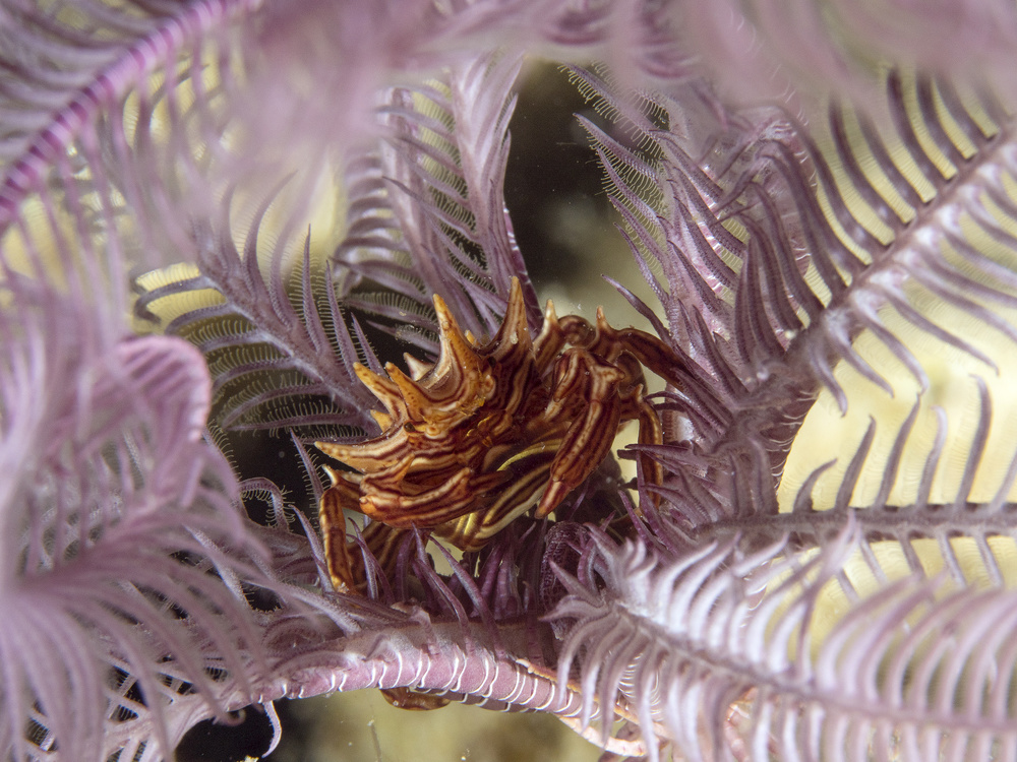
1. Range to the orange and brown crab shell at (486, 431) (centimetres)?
3.8
